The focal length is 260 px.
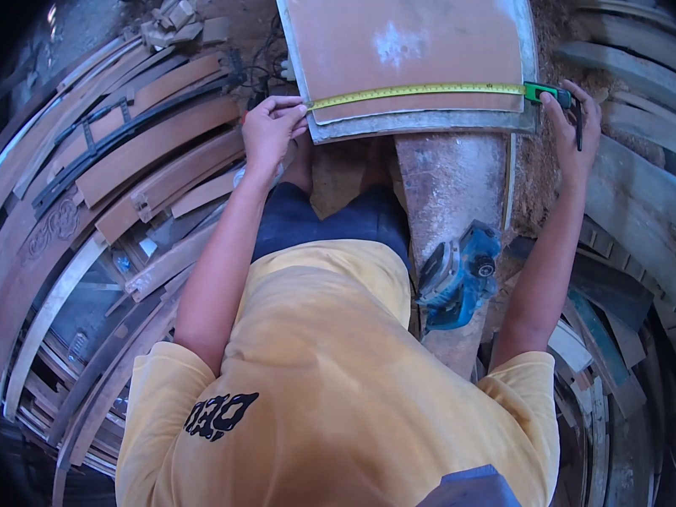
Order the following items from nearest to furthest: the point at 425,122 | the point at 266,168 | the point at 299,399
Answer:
the point at 299,399 → the point at 266,168 → the point at 425,122

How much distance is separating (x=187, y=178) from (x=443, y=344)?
122.6 cm

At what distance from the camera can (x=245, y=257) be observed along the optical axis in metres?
0.350

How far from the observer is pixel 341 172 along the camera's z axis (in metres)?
1.246

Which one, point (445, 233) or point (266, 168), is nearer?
point (266, 168)

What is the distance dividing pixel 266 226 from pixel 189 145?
735mm

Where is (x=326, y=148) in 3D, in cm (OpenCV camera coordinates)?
(-6.3, -50.7, 118.9)

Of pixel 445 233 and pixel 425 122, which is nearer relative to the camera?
pixel 425 122

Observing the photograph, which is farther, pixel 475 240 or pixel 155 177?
pixel 155 177

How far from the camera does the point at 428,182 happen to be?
17.98 inches

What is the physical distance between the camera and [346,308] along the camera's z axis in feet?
0.991

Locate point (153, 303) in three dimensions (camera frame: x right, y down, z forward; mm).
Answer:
(-977, 246, 1099)

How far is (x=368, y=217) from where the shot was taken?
0.588 m

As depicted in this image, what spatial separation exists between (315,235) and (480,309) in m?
0.513

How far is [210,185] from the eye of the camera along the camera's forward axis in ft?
3.678

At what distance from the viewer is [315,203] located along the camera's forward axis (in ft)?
4.503

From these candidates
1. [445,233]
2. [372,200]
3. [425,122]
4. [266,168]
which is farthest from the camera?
[372,200]

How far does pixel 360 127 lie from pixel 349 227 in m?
0.224

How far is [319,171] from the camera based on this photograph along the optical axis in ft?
4.130

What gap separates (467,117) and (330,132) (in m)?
0.231

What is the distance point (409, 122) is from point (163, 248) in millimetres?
1229

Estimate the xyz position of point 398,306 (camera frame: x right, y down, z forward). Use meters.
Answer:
(0.113, 0.099, 0.468)

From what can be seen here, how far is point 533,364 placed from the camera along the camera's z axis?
23.8 centimetres
